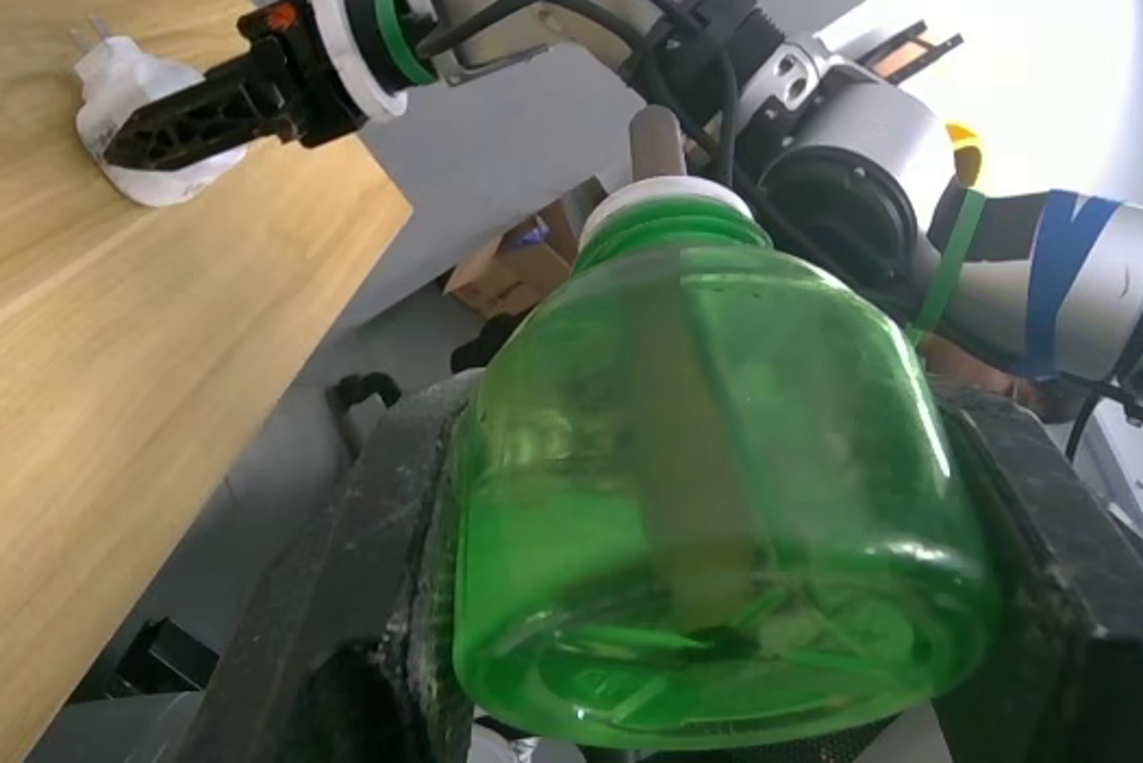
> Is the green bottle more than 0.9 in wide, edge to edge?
Yes.
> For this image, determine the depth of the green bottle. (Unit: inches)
Approximately 2.3 in.
